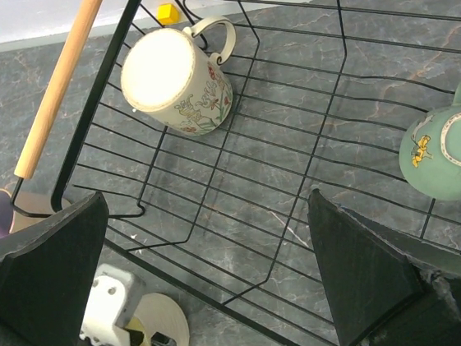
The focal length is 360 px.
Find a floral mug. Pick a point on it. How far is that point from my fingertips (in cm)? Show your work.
Where the fingertips would meet: at (206, 200), depth ≈ 15.0 cm
Floral mug: at (174, 81), depth ≈ 38.9 cm
Ahead = object depth - fingertip depth = 38.9 - 15.0 = 23.9 cm
Right of the fingertips ≈ -3.7 cm
Down from the fingertips ≈ -10.3 cm
Distance = sqrt(ahead^2 + right^2 + down^2) = sqrt(23.9^2 + (-3.7)^2 + (-10.3)^2) = 26.3 cm
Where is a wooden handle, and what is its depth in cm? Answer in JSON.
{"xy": [62, 72], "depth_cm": 38.0}
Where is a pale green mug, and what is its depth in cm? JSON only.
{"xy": [450, 153], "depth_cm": 30.3}
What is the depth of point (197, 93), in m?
0.405
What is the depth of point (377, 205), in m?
0.399
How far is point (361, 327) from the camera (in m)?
0.098
